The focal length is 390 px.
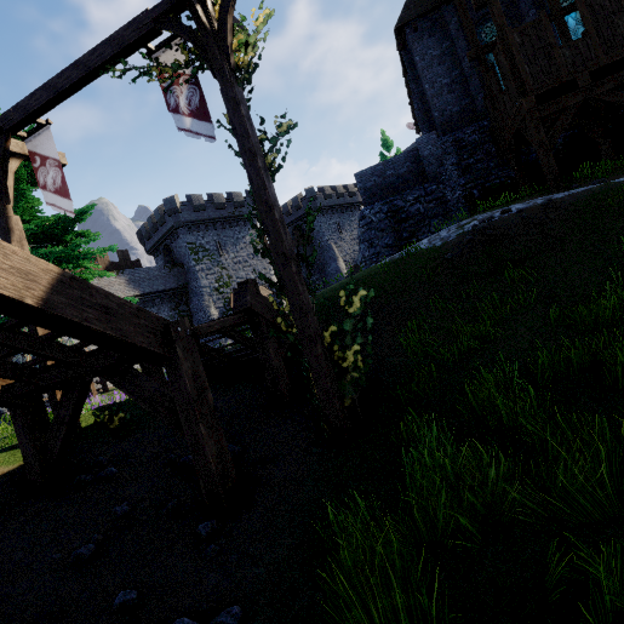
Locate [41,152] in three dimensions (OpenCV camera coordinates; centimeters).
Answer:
(-590, -353, 815)

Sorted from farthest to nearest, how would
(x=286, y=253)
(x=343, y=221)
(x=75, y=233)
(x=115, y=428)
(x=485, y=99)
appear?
1. (x=343, y=221)
2. (x=485, y=99)
3. (x=75, y=233)
4. (x=115, y=428)
5. (x=286, y=253)

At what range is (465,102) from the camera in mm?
18339

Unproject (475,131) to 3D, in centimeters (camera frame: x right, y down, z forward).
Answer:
(773, -862, 1784)

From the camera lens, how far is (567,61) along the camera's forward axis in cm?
1113

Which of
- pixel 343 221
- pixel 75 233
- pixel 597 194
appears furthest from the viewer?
pixel 343 221

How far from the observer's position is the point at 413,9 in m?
18.4

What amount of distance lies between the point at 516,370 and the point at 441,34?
63.0 ft

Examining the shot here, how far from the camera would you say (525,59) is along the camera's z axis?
37.6ft

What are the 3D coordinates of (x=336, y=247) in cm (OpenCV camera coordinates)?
(341, -930, 5383)

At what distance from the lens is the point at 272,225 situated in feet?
19.6

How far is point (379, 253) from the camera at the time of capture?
60.0 ft

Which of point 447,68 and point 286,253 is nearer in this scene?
point 286,253

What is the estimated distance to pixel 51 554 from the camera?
16.1 ft

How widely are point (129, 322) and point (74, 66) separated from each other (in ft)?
18.6

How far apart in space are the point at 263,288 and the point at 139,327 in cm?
4031

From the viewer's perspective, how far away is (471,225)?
34.9 feet

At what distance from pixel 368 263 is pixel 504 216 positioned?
8665 mm

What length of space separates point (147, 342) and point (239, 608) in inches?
113

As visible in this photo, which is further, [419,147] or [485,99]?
[419,147]

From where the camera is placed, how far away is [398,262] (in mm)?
11307

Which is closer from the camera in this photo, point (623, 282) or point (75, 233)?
point (623, 282)

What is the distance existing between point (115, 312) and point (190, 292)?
37.8 meters
